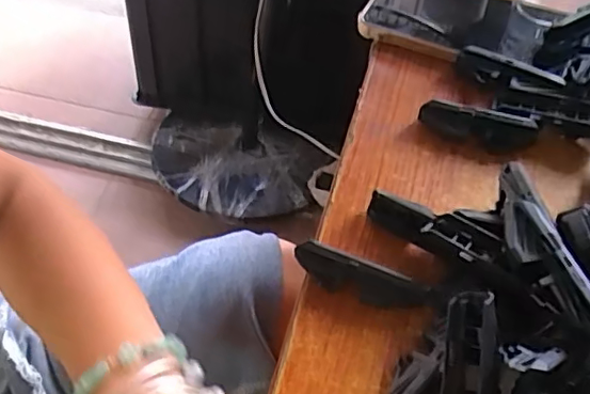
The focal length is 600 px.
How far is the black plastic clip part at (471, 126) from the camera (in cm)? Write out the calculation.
Opposite edges: (418, 113), (536, 140)
Physical size ≈ 8.0 cm
Apparent size = √((536 − 418)² + (140 − 113)²) = 121 px
Depth = focal length × physical size / apparent size = 600 × 8.0 / 121 = 39.7 cm
